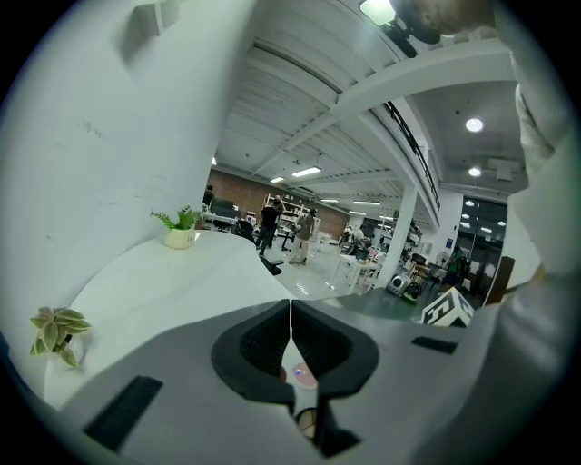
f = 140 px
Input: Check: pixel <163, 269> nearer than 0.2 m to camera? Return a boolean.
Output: False
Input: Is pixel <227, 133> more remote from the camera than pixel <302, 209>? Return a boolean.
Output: False
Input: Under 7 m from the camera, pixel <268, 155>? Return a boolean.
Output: True
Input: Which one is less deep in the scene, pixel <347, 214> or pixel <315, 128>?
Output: pixel <315, 128>
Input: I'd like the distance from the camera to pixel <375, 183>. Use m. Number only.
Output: 3.48
